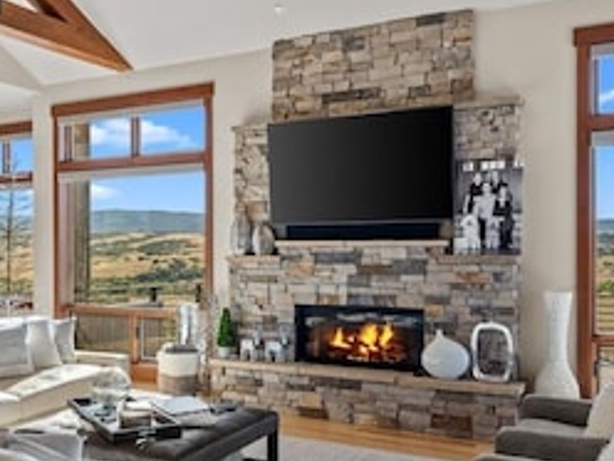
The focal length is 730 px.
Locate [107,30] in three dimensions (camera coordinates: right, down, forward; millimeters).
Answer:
(-1894, -1859, 6714)

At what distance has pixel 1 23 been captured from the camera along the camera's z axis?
5.55m

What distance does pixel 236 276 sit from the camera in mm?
6667

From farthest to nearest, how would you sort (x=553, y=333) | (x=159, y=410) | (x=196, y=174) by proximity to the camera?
(x=196, y=174), (x=553, y=333), (x=159, y=410)

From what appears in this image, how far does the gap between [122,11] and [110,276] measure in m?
2.88

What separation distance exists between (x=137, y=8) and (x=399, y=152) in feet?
8.47

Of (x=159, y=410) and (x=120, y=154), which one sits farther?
(x=120, y=154)

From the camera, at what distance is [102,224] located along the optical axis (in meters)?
7.87

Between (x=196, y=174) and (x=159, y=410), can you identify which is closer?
(x=159, y=410)

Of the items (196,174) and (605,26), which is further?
(196,174)

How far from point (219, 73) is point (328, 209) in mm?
1824

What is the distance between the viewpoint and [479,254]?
5.79 metres

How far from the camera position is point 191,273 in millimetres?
7350

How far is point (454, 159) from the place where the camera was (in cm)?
589

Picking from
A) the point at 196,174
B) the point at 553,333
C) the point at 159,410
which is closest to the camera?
the point at 159,410

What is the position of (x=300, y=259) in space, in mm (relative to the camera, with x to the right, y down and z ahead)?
(-92, 255, 6405)

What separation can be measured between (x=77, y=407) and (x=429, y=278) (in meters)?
3.06

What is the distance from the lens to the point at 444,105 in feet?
19.3

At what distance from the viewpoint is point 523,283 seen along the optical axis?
19.1 ft

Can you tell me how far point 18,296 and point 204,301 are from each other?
2922 mm

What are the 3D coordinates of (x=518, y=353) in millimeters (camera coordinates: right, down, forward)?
(1572, 946, 5805)

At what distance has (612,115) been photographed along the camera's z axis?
5.63 meters

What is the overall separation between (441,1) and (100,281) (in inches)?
178
